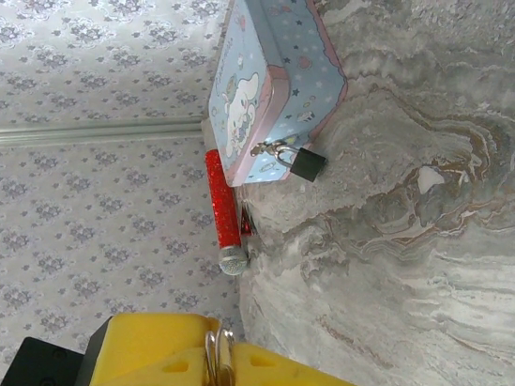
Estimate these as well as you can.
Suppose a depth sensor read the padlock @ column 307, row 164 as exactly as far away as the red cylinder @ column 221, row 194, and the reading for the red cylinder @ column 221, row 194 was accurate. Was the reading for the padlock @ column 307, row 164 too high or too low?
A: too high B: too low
A
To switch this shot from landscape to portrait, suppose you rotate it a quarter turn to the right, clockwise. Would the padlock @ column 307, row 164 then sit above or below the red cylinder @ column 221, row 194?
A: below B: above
A
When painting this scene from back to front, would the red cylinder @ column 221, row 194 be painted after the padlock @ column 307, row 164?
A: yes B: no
B
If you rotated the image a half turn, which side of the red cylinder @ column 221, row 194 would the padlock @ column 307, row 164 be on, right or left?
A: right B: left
B
